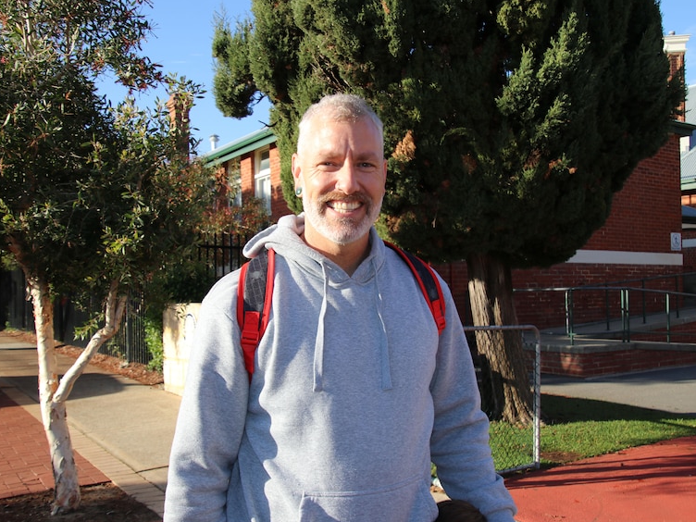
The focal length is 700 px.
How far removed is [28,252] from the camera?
15.9ft

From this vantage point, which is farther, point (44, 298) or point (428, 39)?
point (428, 39)

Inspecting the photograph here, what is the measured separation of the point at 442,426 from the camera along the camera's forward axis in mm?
2200

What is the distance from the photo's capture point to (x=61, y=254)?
4859 millimetres

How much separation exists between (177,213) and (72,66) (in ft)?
4.29

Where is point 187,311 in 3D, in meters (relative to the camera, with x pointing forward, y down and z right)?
(8.99, 0.65, -2.08)

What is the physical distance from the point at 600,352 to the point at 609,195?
4.35 m

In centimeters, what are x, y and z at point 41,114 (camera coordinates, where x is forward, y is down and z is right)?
(458, -97, -202)

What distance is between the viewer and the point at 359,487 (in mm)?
1810

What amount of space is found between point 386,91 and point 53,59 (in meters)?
2.73

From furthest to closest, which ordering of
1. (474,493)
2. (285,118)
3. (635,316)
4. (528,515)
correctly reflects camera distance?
1. (635,316)
2. (285,118)
3. (528,515)
4. (474,493)

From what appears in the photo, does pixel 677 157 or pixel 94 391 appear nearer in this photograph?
pixel 94 391

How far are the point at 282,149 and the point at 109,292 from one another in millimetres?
2831

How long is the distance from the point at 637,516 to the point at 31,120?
4.81m

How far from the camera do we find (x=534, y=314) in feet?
42.5

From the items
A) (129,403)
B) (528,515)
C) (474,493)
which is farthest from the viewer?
(129,403)

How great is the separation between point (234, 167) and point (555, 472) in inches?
474

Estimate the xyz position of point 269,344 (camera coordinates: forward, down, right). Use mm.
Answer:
(1842, 222, -207)

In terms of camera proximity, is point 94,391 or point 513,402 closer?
point 513,402

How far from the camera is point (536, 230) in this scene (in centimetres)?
636

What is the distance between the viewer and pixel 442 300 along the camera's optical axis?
7.09 feet

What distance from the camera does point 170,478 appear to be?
1813 mm

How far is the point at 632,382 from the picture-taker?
10.4 meters
